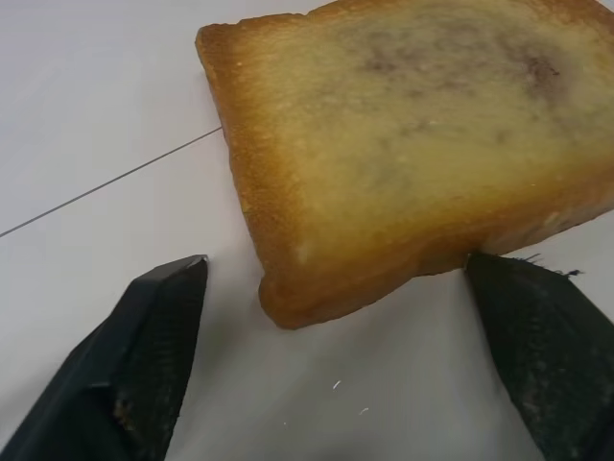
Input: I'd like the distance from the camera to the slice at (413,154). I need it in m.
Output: 0.092 m
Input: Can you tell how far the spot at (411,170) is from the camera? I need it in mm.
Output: 90 mm
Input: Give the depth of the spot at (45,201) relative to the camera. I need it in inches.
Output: 4.8 in
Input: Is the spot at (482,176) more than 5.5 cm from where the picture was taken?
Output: yes
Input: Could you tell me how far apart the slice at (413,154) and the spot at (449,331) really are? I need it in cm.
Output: 4.4 cm
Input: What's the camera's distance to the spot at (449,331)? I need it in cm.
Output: 9.2 cm
